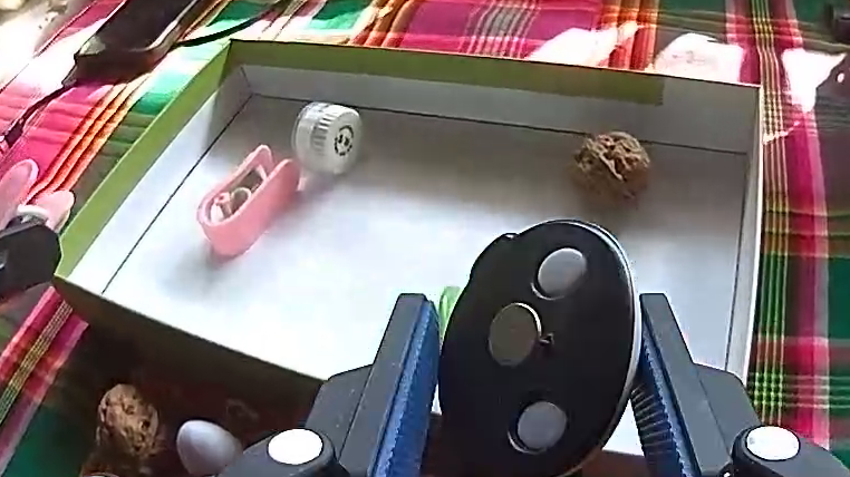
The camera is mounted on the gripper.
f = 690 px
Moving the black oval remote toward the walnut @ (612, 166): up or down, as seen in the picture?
up

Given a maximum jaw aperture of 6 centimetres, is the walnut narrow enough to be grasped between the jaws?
yep

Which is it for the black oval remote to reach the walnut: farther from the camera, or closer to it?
farther

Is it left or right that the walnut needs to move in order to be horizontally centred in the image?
left

